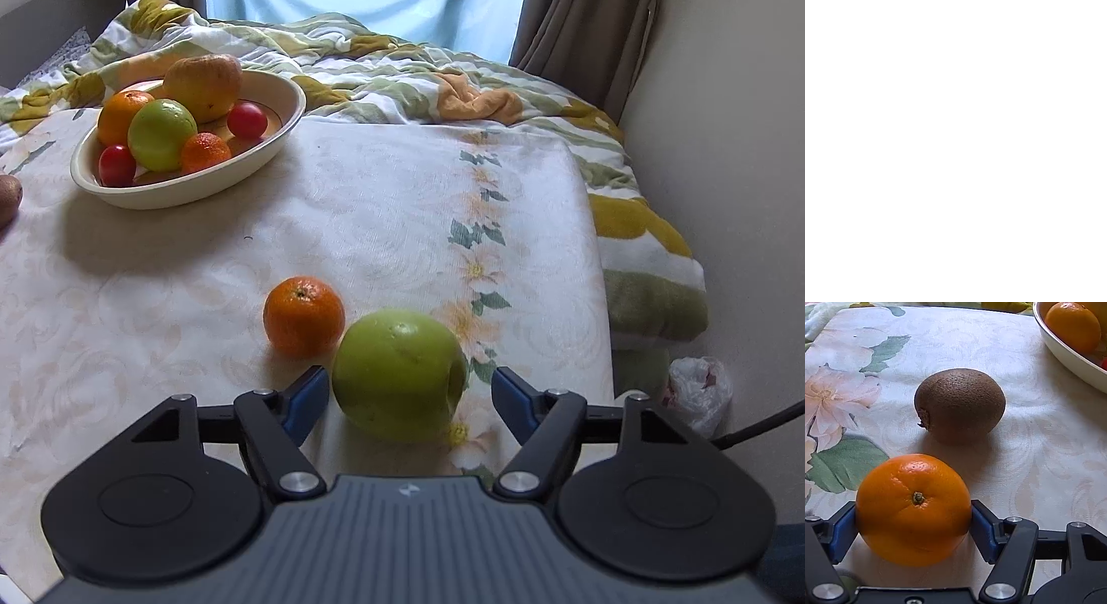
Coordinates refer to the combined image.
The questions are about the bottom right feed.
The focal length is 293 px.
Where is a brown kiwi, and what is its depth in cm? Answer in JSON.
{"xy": [960, 404], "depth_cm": 17.5}
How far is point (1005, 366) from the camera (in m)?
0.250
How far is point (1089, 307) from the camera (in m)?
0.242
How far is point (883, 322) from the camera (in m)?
0.313
